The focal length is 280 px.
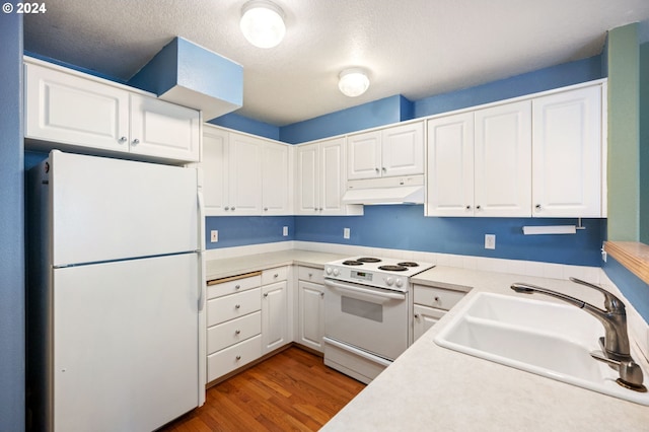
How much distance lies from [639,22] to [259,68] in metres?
2.42

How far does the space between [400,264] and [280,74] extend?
1.91 m

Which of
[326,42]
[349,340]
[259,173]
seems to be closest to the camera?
[326,42]

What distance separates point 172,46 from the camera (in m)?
1.85

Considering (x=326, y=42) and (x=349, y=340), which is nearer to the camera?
(x=326, y=42)

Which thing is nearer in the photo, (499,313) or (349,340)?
(499,313)

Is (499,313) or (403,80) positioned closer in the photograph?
(499,313)

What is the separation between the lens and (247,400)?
2.12m

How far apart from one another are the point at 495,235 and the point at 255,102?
2.59 metres

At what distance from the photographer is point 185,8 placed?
156 centimetres

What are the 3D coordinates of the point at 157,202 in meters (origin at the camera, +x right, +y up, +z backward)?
(-1.02, 0.08, -1.74)

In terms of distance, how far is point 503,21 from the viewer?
1677 millimetres

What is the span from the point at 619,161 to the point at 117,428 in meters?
3.25

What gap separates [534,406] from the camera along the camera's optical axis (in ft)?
2.37

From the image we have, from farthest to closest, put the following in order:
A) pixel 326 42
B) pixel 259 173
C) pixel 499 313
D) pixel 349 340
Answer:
pixel 259 173 → pixel 349 340 → pixel 326 42 → pixel 499 313

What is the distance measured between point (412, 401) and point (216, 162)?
2.49 m

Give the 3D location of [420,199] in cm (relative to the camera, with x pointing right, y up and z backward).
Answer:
(81, 14, -240)

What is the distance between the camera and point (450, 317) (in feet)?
4.20

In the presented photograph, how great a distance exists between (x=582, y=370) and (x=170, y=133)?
2.51 m

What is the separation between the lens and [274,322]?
272cm

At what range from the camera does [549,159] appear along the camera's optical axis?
74.3 inches

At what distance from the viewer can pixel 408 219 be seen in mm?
2820

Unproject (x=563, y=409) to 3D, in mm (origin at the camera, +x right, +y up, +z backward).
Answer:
(597, -483, -709)
